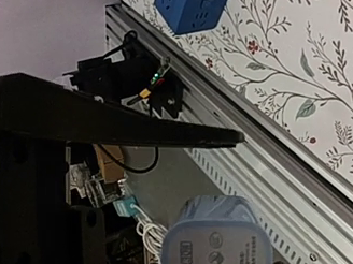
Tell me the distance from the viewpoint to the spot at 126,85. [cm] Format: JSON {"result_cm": 58.2}
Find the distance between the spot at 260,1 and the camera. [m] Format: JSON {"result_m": 0.355}
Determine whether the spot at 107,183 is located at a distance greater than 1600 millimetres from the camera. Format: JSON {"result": false}
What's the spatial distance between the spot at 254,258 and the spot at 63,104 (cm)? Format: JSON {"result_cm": 7.3}
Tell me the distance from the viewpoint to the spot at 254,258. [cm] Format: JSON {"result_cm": 8.5}
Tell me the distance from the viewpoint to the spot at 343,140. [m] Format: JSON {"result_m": 0.317}
